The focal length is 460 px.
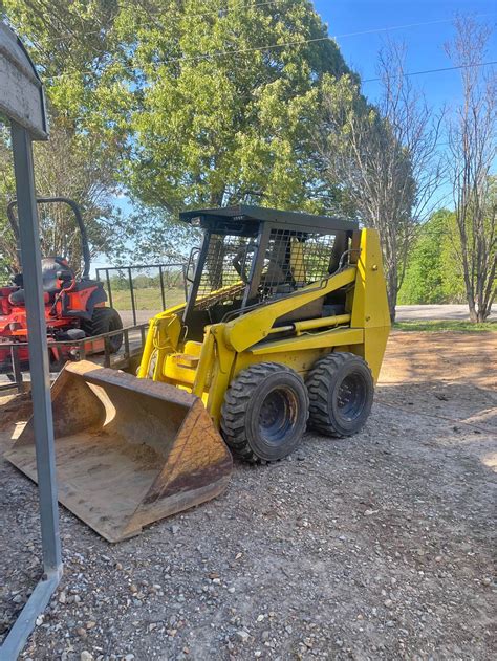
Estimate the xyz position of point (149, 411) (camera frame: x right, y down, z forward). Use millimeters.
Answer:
(-767, 625, 3596)

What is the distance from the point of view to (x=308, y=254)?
4602 millimetres

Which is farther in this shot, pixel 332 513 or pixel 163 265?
pixel 163 265

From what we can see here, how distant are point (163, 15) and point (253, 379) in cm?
1569

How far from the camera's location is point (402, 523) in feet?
9.74

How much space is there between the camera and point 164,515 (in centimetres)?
279

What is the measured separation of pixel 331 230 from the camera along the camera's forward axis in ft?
15.3

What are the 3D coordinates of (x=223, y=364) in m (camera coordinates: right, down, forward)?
(-0.20, 0.27, 3.68)

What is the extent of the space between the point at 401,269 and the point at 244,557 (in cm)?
1555

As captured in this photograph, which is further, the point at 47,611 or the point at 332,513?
the point at 332,513

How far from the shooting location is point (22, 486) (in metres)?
3.24

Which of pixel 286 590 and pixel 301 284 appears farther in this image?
pixel 301 284

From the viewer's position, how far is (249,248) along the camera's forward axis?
169 inches

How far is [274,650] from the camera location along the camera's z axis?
6.37 feet

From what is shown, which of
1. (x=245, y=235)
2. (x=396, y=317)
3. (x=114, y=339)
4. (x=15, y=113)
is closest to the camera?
(x=15, y=113)

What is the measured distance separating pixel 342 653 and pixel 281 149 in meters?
13.1

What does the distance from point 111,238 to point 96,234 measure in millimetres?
755

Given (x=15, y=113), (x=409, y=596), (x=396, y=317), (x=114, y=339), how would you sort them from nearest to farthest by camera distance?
(x=15, y=113) < (x=409, y=596) < (x=114, y=339) < (x=396, y=317)

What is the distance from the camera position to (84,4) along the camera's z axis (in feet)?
51.8

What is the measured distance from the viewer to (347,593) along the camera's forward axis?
7.53ft

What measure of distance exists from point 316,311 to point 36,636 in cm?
342

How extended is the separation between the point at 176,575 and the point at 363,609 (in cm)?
93

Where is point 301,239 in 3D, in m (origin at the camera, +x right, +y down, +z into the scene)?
(0.51, -0.88, 4.48)
